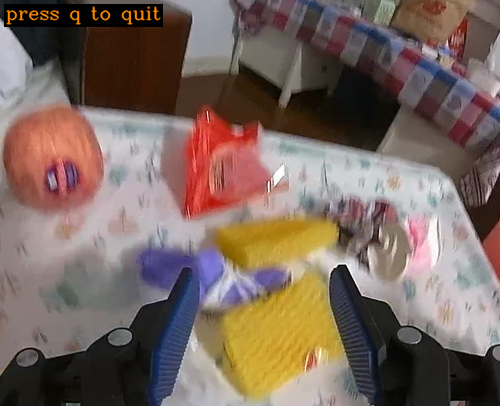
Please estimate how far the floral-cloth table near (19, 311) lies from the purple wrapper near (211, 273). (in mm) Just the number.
129
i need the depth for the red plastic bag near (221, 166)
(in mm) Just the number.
279
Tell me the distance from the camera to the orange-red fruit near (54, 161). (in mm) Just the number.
183
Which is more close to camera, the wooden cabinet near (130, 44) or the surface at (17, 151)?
surface at (17, 151)
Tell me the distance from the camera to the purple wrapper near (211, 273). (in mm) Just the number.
195
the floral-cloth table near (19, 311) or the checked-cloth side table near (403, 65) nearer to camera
floral-cloth table
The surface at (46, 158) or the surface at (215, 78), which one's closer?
surface at (46, 158)
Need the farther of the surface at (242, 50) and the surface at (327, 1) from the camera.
surface at (242, 50)
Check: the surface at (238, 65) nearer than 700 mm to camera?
No
